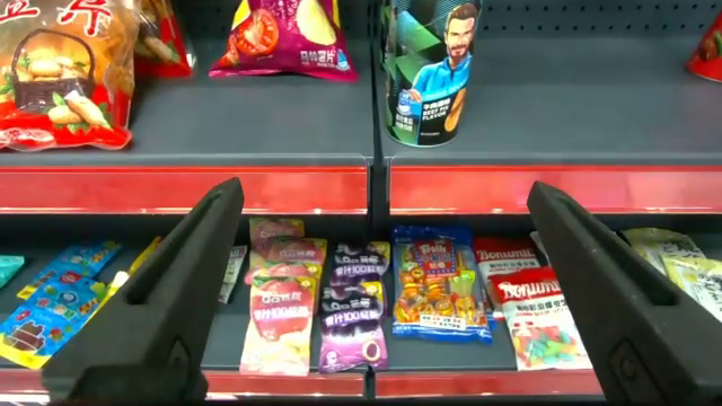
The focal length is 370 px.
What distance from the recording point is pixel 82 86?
0.308 meters

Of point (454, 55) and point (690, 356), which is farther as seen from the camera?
point (454, 55)

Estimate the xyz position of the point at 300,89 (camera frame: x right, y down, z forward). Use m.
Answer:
(-0.063, -0.130, 0.391)

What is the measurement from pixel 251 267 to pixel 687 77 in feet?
2.290

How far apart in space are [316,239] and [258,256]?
11.8cm

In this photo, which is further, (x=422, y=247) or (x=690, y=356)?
(x=422, y=247)

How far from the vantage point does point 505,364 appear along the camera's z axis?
1.934 feet

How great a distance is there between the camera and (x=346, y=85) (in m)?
0.398

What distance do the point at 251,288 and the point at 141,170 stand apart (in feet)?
1.401

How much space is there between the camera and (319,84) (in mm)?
403

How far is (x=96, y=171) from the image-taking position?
0.300m

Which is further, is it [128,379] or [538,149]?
[538,149]

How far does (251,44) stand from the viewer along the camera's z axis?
1.288 feet

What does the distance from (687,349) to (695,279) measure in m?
0.838

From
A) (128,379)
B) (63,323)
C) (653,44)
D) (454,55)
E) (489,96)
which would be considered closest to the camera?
(128,379)

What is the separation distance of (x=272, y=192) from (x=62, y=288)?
0.645m

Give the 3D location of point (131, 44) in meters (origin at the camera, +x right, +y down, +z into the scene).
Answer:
(-0.226, -0.165, 0.359)

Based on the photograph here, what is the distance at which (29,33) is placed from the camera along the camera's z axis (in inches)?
12.53

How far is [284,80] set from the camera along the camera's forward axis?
0.413 m

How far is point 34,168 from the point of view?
30.2 centimetres

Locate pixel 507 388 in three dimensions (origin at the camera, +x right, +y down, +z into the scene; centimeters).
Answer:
(24.0, 28.9, 59.4)

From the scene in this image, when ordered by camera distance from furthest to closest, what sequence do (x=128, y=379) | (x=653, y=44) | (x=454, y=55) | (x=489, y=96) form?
(x=653, y=44)
(x=489, y=96)
(x=454, y=55)
(x=128, y=379)

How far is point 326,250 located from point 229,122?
1.431 ft
